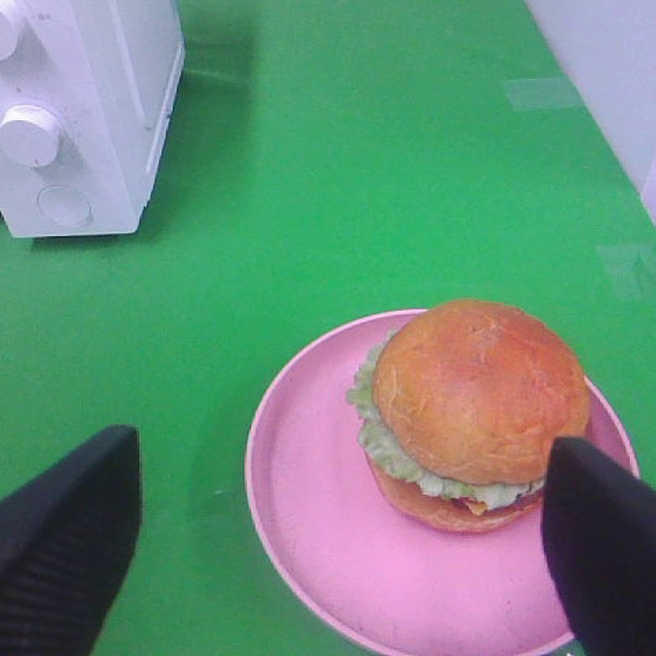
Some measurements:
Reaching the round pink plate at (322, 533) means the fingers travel 1.1 cm left, 17.5 cm down and 19.8 cm forward.
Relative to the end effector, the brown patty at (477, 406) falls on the right.
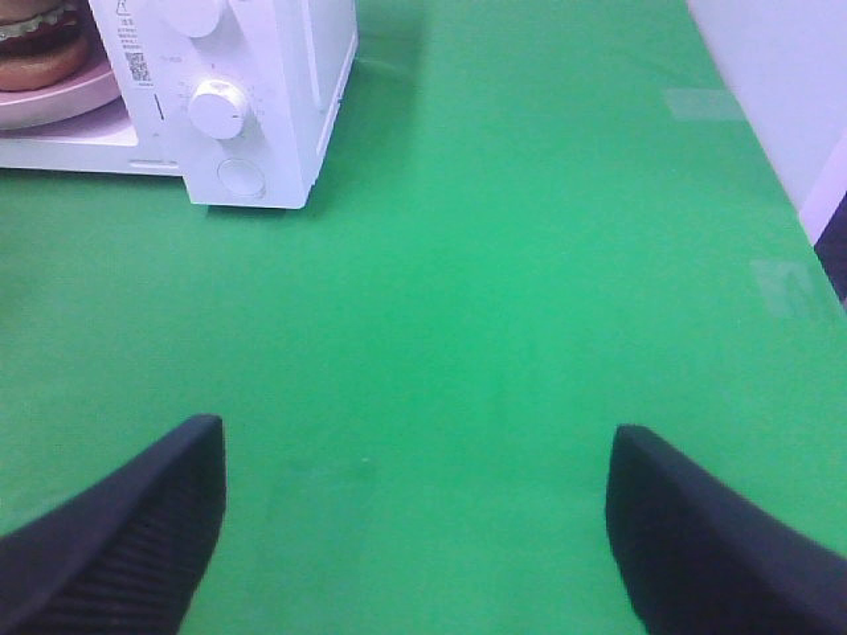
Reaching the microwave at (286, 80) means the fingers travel 8.4 cm left, 4.7 cm up and 36.6 cm forward.
